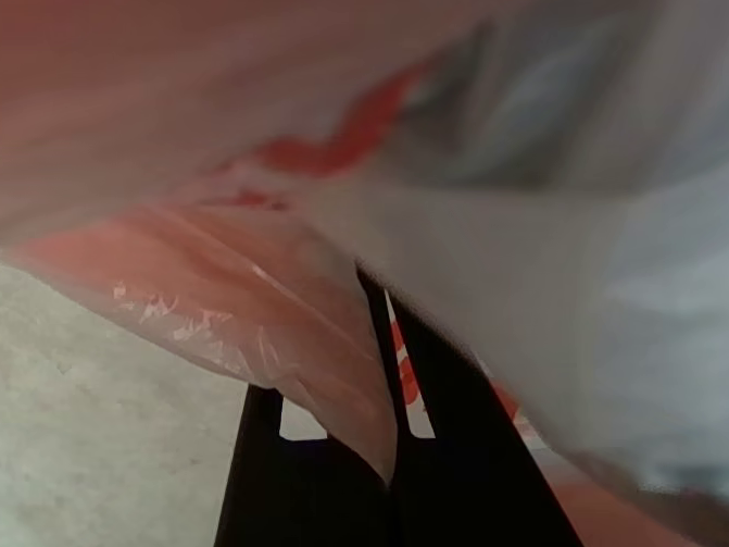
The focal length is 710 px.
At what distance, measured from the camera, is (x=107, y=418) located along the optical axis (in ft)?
1.378

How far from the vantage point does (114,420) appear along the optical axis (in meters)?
0.422

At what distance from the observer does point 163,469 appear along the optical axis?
1.487ft

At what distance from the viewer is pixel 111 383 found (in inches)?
15.86

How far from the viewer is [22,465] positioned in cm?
43.8

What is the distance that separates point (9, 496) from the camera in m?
0.455

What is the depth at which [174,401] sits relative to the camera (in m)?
0.417

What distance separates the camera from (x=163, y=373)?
0.404 metres
